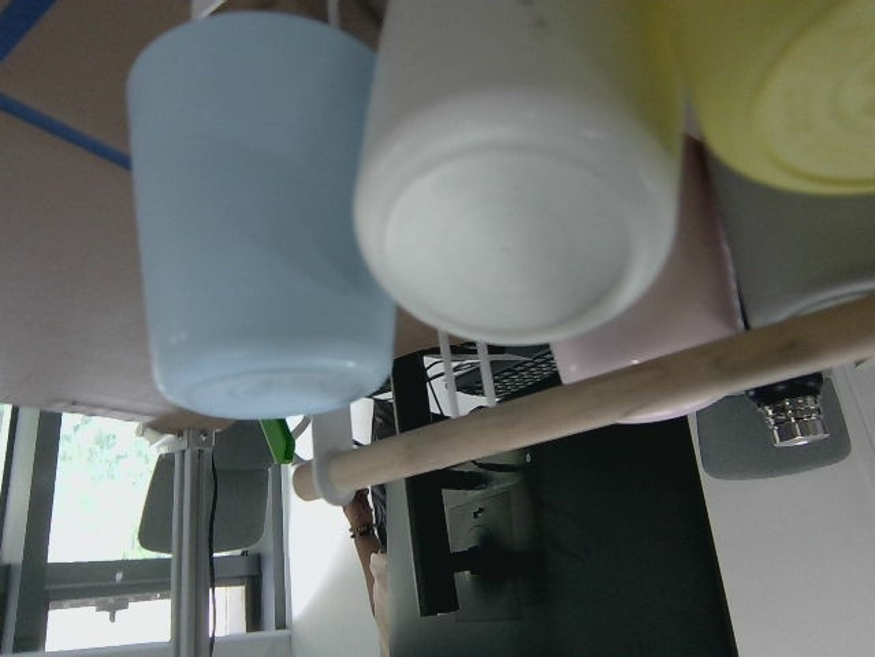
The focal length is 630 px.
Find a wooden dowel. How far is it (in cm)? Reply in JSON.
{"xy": [834, 336], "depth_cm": 13.6}
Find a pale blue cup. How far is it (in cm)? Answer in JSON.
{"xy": [271, 320], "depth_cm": 13.1}
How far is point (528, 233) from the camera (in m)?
0.107
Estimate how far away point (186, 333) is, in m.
0.133
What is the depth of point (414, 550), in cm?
63.0
